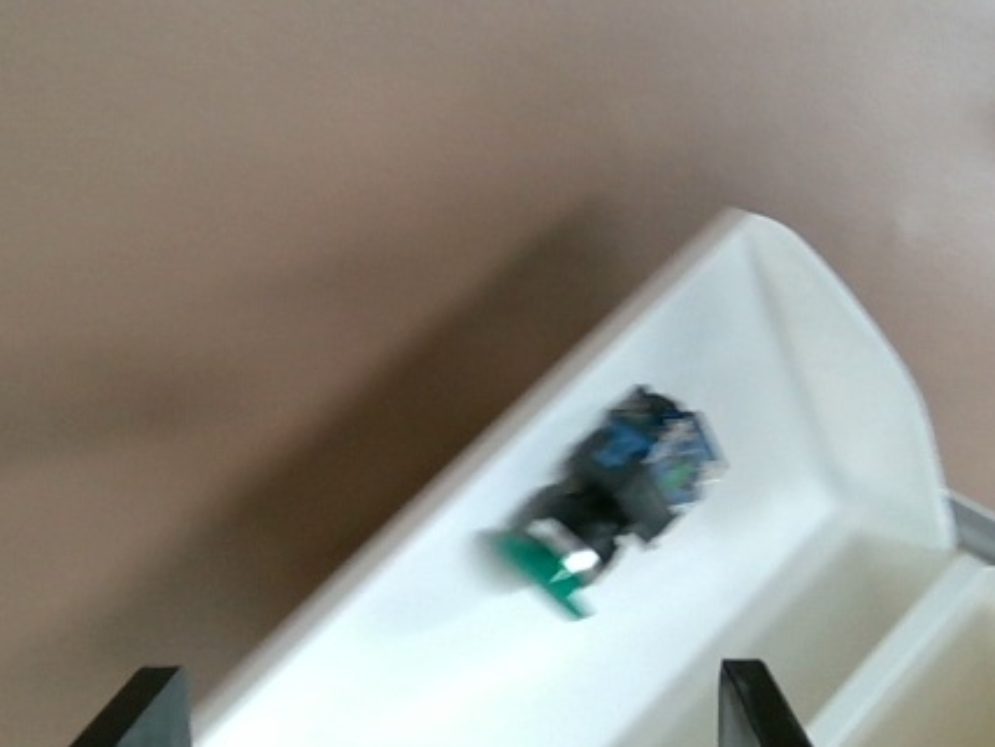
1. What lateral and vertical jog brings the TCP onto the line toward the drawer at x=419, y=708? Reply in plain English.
24 mm left and 82 mm down in the end effector's frame.
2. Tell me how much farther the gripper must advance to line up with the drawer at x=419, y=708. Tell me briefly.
150 mm along the approach axis.
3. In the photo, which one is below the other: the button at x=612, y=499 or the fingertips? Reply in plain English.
The fingertips appear below the button at x=612, y=499 in the photo.
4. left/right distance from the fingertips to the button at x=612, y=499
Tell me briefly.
That's 44 mm right.
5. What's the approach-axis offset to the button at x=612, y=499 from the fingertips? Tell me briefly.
156 mm more.
